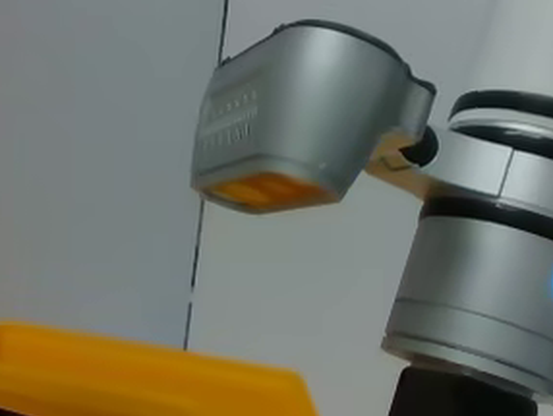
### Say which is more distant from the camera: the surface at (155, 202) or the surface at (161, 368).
The surface at (155, 202)

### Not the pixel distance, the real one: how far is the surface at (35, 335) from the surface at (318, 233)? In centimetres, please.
Approximately 32.3 cm

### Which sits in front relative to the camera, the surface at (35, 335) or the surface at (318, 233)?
The surface at (35, 335)

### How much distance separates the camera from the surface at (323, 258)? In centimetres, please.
Approximately 92.8 cm

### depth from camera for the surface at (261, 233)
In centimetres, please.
Approximately 94.6 cm

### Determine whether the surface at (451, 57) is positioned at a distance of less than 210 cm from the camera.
Yep

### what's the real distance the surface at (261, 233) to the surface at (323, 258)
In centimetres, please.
Approximately 5.6 cm

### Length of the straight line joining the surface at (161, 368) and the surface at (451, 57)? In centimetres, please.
Approximately 38.5 cm

